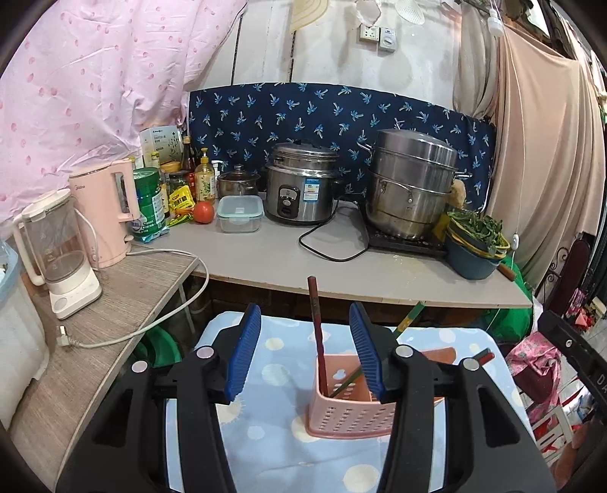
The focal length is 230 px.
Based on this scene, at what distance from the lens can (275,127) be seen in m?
0.902

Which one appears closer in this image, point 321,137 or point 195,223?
point 195,223

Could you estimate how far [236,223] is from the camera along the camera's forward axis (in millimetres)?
684

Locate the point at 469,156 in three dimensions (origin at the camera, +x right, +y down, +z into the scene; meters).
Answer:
(0.730, -0.399, 0.788)

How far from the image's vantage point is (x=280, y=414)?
28.9 centimetres

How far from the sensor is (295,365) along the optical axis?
378 millimetres

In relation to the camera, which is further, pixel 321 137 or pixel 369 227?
pixel 321 137

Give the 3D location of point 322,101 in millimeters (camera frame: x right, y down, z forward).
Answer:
(75, -590, 819)

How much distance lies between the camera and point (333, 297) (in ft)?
1.691

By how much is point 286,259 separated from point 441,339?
0.437 meters

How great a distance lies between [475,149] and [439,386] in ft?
3.635

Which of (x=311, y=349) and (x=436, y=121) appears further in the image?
(x=436, y=121)

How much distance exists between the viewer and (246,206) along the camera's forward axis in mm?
736

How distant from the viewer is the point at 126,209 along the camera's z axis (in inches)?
18.03

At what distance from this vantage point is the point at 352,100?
2.635ft

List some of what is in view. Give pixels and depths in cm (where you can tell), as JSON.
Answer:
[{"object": "dark red chopstick", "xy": [317, 330]}, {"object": "blue dotted cloth", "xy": [273, 417], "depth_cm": 28.3}, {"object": "black cable", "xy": [329, 258]}, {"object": "steamer pot", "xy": [413, 182], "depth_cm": 59.1}, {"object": "blender", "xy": [57, 250]}, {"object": "rice cooker", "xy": [299, 189], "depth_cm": 71.5}]

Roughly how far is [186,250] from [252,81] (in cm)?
84.4

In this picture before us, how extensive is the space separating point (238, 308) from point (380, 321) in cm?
43.7
